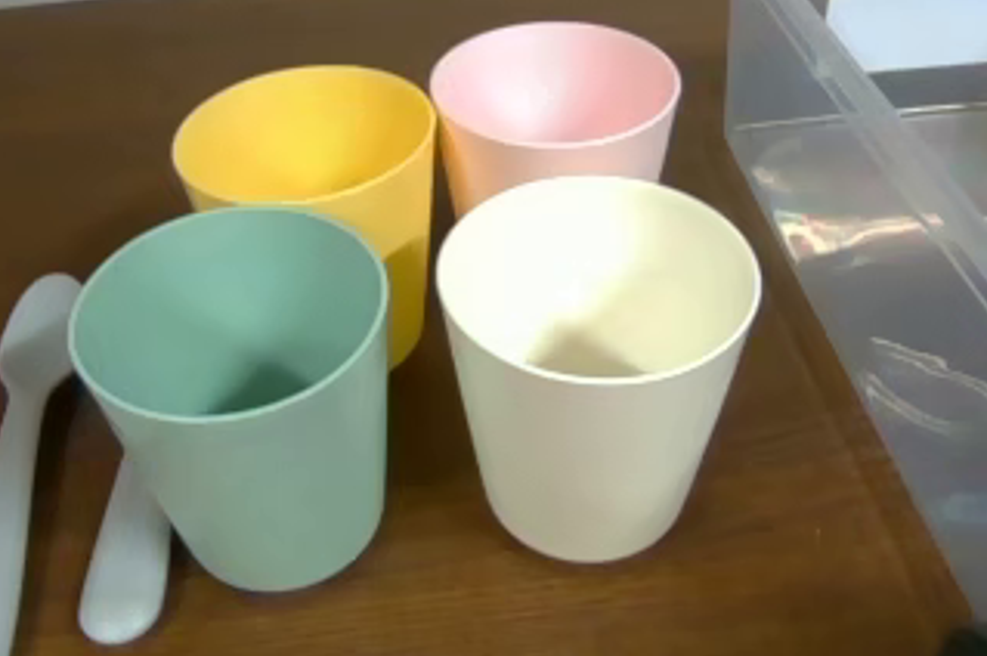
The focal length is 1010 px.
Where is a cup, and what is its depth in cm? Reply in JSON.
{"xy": [230, 310], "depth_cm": 28.0}
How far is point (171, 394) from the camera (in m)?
0.275
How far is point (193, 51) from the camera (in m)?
0.525
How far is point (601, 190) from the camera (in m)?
0.264
